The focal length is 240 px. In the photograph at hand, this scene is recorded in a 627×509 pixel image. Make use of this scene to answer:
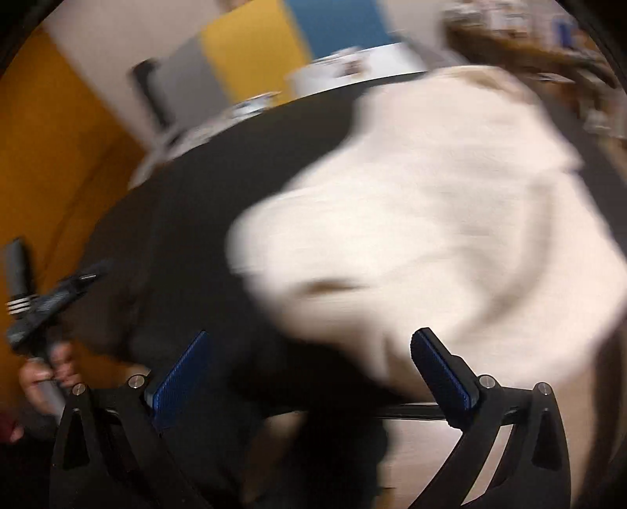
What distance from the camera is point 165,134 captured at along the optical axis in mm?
938

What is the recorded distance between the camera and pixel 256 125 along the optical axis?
1.455 ft

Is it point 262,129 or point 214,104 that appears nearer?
point 262,129

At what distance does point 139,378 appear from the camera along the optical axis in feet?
0.219

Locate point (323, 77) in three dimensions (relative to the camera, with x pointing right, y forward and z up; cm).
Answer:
(4.3, 64.2, 63.2)

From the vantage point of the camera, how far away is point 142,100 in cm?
86.3

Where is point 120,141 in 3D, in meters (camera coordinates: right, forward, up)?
(-1.292, 1.102, 0.828)

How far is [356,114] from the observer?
1.141 ft

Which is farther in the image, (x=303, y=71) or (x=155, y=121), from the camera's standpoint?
(x=155, y=121)

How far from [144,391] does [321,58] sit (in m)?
1.070

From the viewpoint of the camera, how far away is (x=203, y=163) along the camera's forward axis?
0.431 metres

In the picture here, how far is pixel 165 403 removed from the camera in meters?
0.063

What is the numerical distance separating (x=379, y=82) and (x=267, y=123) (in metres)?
0.260

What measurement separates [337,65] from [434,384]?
91.2cm

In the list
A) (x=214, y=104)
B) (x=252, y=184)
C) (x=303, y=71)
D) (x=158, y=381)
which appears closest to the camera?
(x=158, y=381)

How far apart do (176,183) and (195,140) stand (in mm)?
473

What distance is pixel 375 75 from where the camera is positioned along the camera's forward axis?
0.582 metres

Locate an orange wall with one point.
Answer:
(47, 156)

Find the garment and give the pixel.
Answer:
(431,219)
